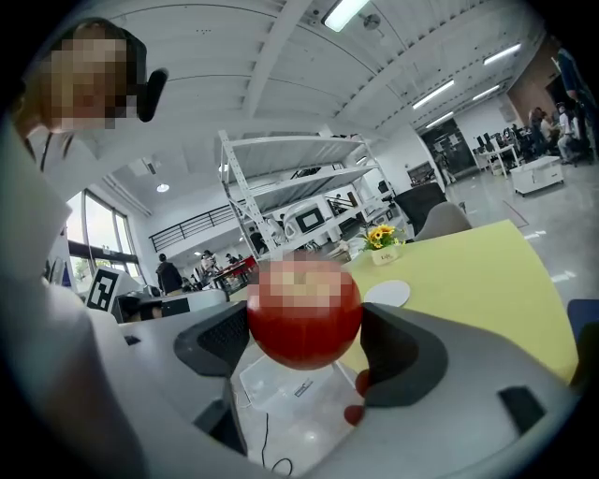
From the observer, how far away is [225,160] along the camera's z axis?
3.367 ft

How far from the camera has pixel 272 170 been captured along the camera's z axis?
1581 mm

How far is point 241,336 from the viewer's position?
71mm

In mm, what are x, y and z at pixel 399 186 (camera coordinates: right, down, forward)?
(3641, -1868, 4609)

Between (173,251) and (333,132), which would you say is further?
(173,251)

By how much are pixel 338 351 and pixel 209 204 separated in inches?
276.07

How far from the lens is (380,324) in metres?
0.060

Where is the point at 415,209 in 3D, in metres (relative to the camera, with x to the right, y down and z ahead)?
(1.078, -0.258, 1.144)

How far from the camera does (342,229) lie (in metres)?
4.862

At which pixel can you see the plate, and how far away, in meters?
(387,293), 0.407 meters

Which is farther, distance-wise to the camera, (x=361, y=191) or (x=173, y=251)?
(x=173, y=251)

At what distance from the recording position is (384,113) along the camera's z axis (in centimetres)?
269.9

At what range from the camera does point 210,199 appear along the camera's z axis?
554.2 cm

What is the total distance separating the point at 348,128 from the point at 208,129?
9.436 ft

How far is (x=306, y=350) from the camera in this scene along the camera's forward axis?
0.205ft

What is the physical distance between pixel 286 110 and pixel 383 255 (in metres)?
2.501

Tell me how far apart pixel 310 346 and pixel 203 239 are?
6.942 metres
